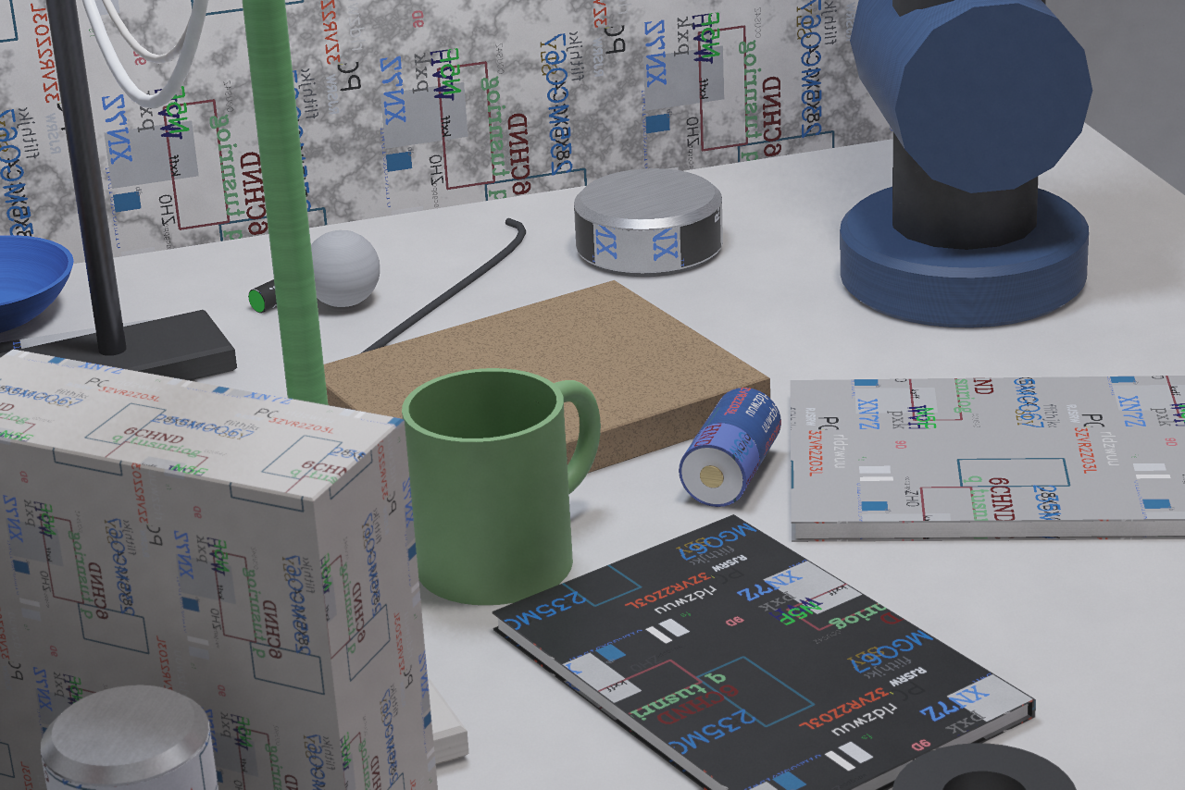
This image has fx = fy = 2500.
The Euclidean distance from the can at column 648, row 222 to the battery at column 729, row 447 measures 26.8 cm.
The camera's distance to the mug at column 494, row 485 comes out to 107.4 cm.
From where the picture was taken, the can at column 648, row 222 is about 139.3 cm away.
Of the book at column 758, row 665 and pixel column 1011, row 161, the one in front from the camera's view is the book at column 758, row 665.
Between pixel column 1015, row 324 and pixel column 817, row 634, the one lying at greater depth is pixel column 1015, row 324.
